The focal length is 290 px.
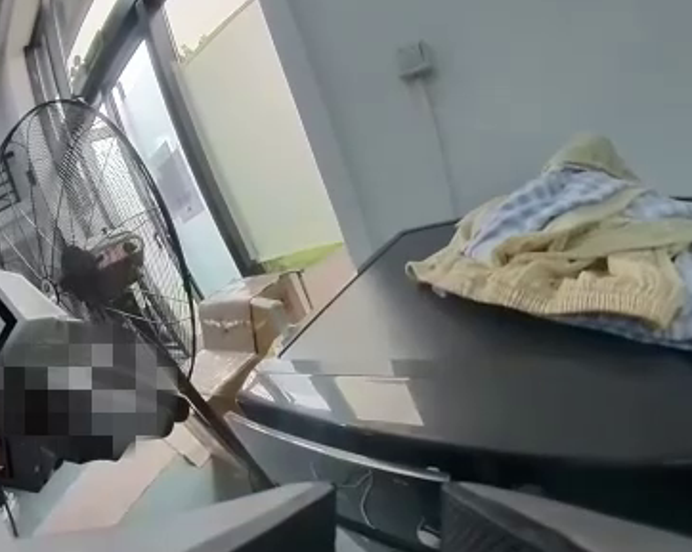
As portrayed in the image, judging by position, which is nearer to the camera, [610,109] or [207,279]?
[610,109]

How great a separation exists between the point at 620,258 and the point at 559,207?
79mm

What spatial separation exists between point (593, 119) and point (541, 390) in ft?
2.45

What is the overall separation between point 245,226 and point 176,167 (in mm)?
639

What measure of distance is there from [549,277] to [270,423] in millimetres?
238

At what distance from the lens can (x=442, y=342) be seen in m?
0.20

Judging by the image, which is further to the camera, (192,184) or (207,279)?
(207,279)

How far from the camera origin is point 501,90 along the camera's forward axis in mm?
604

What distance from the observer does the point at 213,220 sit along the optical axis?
1.80 meters

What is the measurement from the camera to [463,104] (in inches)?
26.18

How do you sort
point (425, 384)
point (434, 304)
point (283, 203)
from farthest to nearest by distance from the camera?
point (283, 203) > point (434, 304) > point (425, 384)

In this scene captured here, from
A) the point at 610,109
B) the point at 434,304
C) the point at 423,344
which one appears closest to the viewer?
the point at 423,344

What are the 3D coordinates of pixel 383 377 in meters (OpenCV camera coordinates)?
(0.025, 0.069, 0.189)

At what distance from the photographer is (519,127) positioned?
616mm

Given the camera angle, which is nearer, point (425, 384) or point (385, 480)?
point (385, 480)

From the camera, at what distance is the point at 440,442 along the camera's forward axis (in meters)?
0.12

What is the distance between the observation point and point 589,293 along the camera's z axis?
139 mm

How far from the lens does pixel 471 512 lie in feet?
0.22

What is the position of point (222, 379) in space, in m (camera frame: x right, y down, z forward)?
(-0.520, 0.404, 1.112)

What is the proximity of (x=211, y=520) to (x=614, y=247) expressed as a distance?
0.958ft

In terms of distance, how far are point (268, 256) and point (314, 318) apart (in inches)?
58.45

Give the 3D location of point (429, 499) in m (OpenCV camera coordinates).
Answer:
(0.042, 0.117, 0.119)

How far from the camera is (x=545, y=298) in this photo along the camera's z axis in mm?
162
